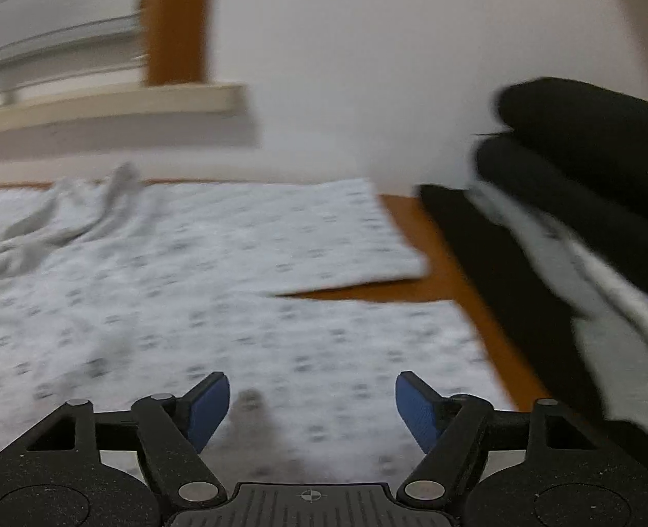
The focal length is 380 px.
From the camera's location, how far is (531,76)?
14.43 inches

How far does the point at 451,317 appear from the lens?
0.23 metres

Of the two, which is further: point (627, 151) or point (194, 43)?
point (194, 43)

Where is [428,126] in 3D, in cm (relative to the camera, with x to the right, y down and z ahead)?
(11.7, -15.3, 40.5)

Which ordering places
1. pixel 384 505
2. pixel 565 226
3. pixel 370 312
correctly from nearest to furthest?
pixel 384 505
pixel 370 312
pixel 565 226

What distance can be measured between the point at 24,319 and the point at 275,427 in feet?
0.57

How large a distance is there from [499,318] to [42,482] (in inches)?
10.32

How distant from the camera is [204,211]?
33.3 cm

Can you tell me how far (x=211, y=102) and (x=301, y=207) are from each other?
143mm

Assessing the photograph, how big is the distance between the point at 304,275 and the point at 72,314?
15.4cm

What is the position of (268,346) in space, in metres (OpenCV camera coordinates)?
(-0.029, 0.044, 0.201)

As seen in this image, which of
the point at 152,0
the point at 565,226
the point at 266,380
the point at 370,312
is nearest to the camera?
the point at 266,380

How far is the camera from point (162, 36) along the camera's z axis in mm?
339

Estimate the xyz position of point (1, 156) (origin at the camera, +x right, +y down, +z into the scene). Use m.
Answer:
(-0.462, -0.163, 0.401)

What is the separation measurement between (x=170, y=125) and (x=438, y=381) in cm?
38.5

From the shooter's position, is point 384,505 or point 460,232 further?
point 460,232

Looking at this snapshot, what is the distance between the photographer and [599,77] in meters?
0.35

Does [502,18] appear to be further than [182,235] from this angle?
Yes

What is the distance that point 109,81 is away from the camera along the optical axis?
1.474 feet

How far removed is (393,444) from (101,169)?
17.90 inches

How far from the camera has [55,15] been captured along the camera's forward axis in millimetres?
368

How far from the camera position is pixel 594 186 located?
238mm

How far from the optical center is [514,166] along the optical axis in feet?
1.10
